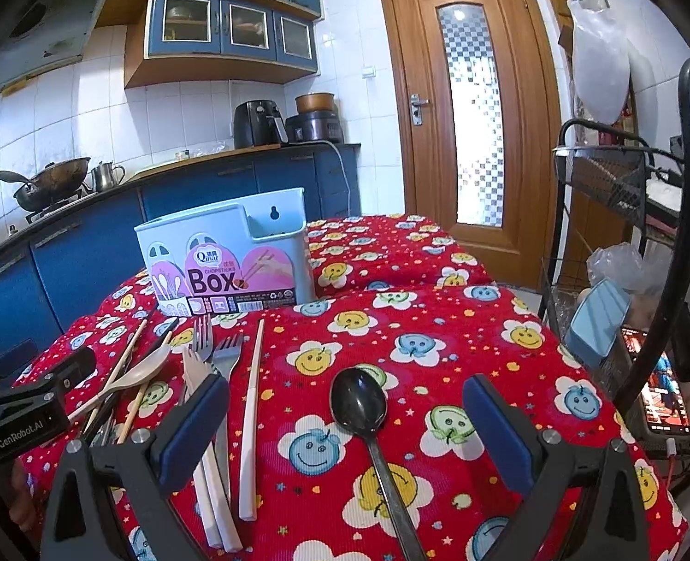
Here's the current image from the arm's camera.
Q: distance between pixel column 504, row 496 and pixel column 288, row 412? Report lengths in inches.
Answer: 4.9 in
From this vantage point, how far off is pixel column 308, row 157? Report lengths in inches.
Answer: 48.4 in
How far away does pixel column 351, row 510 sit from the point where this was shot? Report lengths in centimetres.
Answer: 9.1 cm
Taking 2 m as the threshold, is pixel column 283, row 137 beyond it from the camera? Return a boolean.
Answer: False
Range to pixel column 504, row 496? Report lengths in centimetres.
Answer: 8.3 cm
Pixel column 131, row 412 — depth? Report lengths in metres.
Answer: 0.143 m
